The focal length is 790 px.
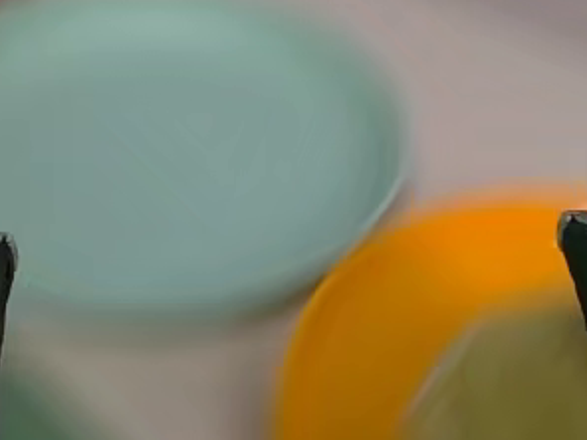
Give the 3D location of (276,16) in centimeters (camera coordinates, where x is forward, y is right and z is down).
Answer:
(34.6, -0.8, -9.0)

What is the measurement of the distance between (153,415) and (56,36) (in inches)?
7.74

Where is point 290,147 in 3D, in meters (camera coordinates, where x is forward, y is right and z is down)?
(0.300, -0.002, -0.028)

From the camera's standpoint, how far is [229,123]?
31.2cm

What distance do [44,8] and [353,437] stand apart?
9.33 inches

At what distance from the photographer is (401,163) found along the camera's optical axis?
277 millimetres

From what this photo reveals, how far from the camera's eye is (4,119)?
0.299 meters

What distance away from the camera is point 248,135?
1.004ft

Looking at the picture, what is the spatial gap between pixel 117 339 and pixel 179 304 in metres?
0.021

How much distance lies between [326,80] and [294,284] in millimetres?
113

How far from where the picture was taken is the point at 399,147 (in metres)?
0.281

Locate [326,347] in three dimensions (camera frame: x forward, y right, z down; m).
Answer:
(0.220, 0.009, 0.035)

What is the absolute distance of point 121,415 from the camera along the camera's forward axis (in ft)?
0.687

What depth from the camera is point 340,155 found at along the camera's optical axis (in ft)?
0.952

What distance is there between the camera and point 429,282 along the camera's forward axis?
25.0 centimetres

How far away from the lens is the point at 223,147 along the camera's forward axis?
11.79 inches
